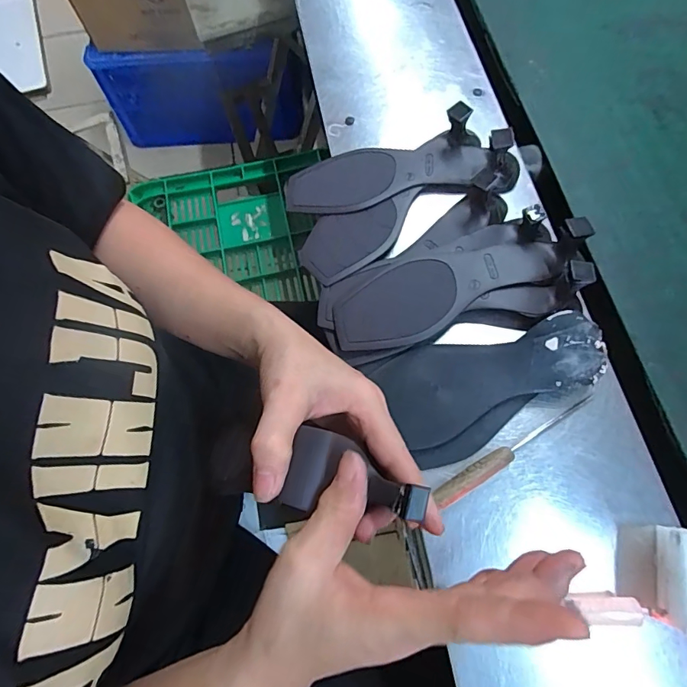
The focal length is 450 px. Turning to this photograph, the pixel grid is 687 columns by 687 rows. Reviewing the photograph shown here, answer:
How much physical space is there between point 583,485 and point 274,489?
261mm

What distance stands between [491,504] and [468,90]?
453 mm

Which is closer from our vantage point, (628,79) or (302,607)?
(302,607)

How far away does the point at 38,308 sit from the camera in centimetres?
20.8

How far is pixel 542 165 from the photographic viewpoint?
1.698ft

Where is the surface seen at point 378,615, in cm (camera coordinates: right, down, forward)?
(1.6, 12.4, 20.6)

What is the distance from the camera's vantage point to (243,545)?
498mm

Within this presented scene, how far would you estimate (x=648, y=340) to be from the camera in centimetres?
42.5

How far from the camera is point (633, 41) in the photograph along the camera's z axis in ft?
1.876

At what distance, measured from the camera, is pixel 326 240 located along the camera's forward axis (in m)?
0.450

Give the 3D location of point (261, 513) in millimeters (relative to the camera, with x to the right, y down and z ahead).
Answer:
(-98, 202, 541)

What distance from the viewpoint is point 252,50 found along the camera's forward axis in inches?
53.65

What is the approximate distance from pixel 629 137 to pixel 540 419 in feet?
1.203

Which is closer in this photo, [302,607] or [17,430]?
[17,430]

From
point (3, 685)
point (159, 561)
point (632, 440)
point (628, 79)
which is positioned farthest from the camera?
point (628, 79)

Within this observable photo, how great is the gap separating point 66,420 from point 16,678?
103 millimetres

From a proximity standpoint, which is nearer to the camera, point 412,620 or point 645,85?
point 412,620

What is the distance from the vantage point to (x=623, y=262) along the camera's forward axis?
453mm

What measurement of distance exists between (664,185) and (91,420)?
22.76 inches

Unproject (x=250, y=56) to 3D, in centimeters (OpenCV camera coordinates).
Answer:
(-28.2, -87.3, 138.3)

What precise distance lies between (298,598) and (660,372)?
0.382 meters

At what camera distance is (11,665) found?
0.181 meters

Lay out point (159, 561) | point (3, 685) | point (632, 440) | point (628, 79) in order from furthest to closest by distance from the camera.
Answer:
point (628, 79) → point (632, 440) → point (159, 561) → point (3, 685)
